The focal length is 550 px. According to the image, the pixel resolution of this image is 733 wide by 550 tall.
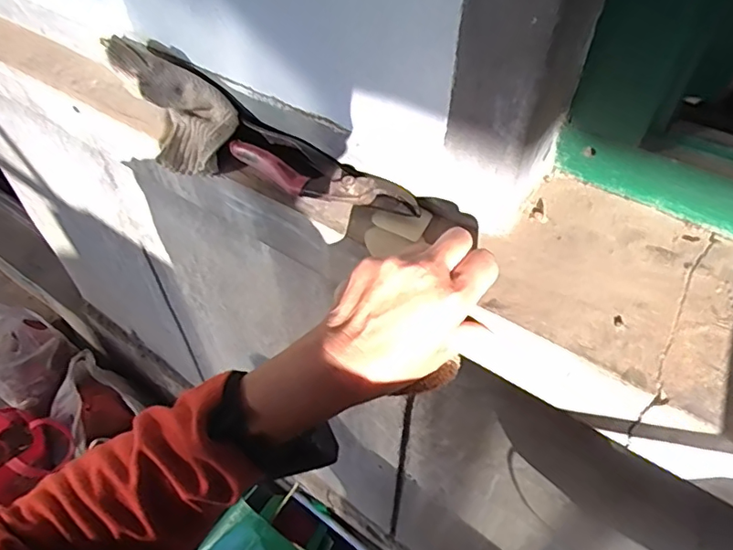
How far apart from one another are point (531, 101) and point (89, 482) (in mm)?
349

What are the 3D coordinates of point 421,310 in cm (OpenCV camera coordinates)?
(3.3, 2.2, 33.9)

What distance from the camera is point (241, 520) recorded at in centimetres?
119.2

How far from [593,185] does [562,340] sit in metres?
0.147

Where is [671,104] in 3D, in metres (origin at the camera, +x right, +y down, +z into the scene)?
(0.207, -0.116, 0.381)

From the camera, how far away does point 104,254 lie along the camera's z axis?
1165 mm

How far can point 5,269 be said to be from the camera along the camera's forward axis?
1.923 m

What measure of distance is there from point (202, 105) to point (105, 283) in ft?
3.003

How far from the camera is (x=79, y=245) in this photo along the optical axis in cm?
120.8

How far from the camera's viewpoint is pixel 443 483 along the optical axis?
76.1 centimetres

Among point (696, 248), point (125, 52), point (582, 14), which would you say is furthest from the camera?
point (125, 52)

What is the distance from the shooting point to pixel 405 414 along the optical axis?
0.689m

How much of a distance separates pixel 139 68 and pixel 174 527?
0.380 metres

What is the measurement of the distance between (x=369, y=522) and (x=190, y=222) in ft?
2.545

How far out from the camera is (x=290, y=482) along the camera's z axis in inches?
48.16

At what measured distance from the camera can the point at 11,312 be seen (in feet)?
4.569

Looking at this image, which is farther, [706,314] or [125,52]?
[125,52]

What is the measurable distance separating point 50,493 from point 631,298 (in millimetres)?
398

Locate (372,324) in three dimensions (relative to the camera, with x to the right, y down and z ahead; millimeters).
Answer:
(4, 31, 335)

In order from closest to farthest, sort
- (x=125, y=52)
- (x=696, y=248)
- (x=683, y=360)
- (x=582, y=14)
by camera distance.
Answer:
(x=582, y=14), (x=683, y=360), (x=696, y=248), (x=125, y=52)

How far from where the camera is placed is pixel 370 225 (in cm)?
42.3

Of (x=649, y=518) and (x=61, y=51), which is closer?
(x=649, y=518)

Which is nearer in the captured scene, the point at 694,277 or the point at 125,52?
the point at 694,277
